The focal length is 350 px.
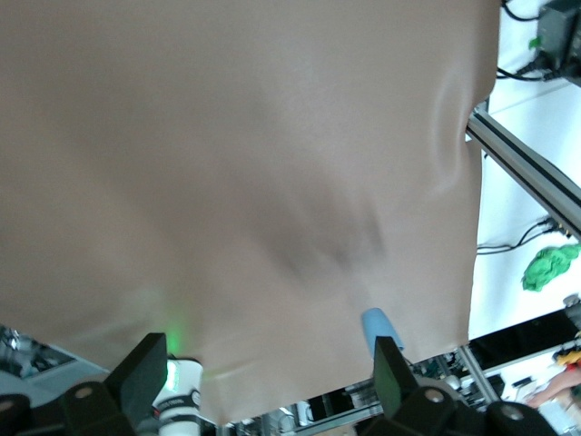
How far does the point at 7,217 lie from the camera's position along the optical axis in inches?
24.93

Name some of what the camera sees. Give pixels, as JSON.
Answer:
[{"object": "cup", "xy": [379, 329]}]

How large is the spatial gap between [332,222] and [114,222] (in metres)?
0.463

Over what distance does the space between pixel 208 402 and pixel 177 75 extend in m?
1.306

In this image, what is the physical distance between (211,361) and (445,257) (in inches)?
32.09

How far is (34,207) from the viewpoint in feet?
2.072

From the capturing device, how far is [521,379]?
84.38 inches

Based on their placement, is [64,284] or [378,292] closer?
[64,284]

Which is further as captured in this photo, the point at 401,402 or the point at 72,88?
the point at 72,88

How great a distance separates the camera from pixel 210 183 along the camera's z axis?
0.674 metres

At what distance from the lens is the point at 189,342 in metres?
1.062

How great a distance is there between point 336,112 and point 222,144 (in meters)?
0.209

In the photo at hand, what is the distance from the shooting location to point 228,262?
2.760ft

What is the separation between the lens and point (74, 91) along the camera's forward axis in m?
0.511

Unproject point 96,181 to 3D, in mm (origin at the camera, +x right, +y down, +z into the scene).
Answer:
(-349, -72, 620)

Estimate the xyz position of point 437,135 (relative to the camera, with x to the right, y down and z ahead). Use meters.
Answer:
(0.290, -0.173, 0.707)

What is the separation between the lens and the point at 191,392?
107.3cm
